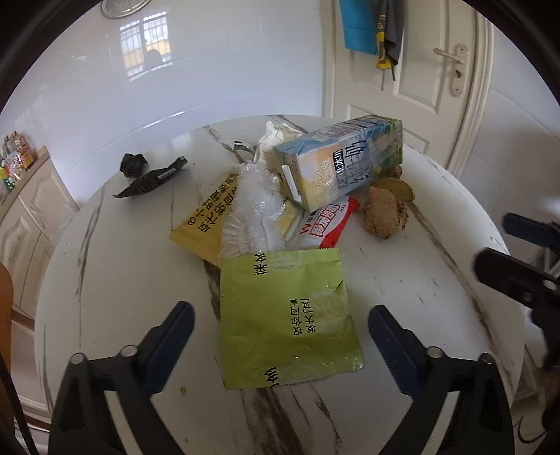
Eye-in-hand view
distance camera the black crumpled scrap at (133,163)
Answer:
The black crumpled scrap at (133,163) has a depth from the camera of 26.4 centimeters.
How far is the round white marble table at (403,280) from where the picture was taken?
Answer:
Seen from the camera, the round white marble table at (403,280) lies at a depth of 14.2 centimeters.
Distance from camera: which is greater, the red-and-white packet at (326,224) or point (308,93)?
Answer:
In this photo, of the red-and-white packet at (326,224) and point (308,93), the more distant one is point (308,93).
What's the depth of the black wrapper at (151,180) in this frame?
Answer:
The camera's distance to the black wrapper at (151,180) comes out to 23.5 centimeters.
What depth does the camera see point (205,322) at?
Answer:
Point (205,322) appears at a camera distance of 13.3 centimeters.
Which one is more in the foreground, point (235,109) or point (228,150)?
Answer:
For point (235,109) versus point (228,150), closer to the camera is point (228,150).
